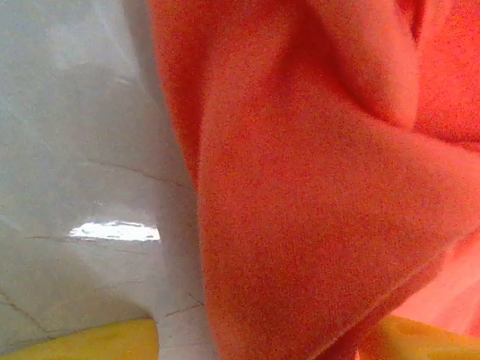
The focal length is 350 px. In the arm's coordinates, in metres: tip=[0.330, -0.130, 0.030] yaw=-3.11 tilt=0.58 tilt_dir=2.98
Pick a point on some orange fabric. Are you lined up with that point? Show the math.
Orange fabric: at (361, 131)
Where the gripper would land: (256, 331)
Offset right in the image ≈ 0.022 m
Offset up in the image ≈ 0.053 m
Image right, in the arm's axes = (cos(yaw), sin(yaw)) = (cos(-3.11), sin(-3.11)) = (-1.000, -0.032)
Image up, in the arm's axes = (-sin(yaw), cos(yaw)) = (0.032, -1.000)
Move = offset right · image right + offset up · image up = 0.022 · (-1.000, -0.032) + 0.053 · (0.032, -1.000) = (-0.020, -0.054) m
Goal = tip + move = (0.330, -0.130) + (-0.020, -0.054) = (0.310, -0.184) m
Distance to move = √((-0.020)² + (-0.054)²) = 0.058 m
Lined up (within 0.02 m)? 0.058 ≥ 0.02, so no
